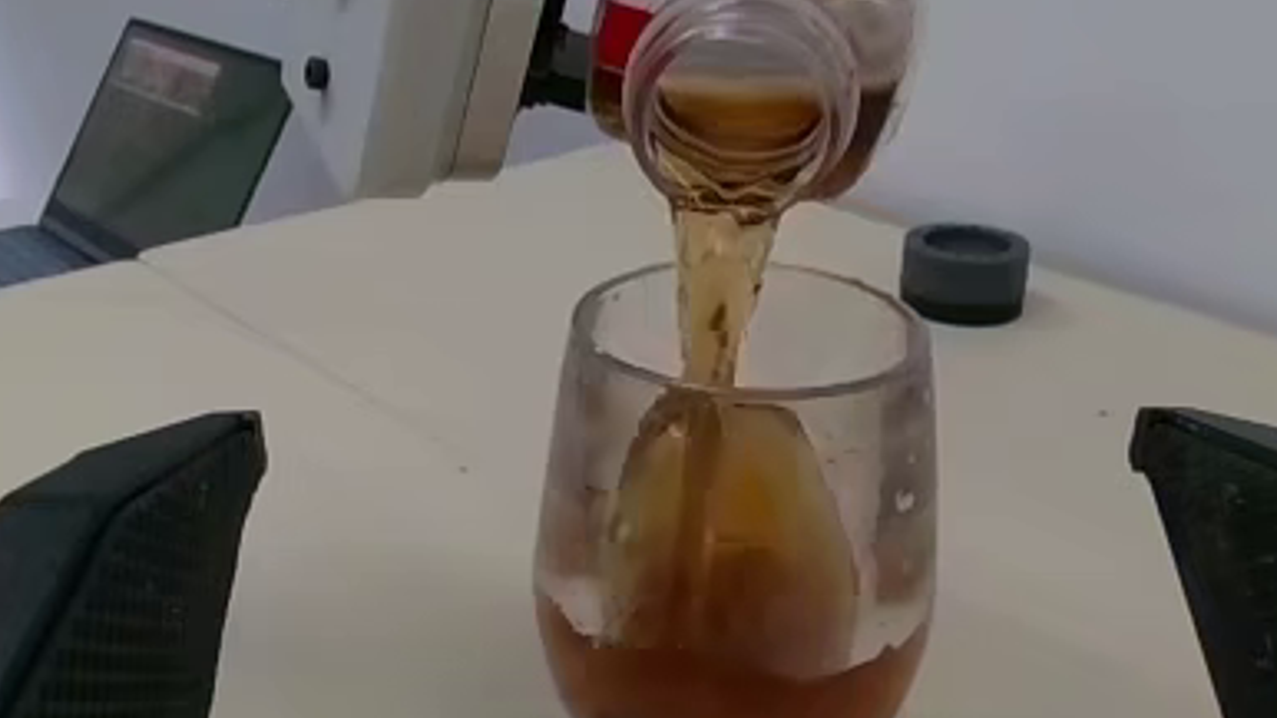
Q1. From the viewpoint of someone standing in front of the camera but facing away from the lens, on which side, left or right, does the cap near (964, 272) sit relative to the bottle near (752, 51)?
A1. Right.

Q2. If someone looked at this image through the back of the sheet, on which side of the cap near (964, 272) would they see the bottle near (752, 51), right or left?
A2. Right.

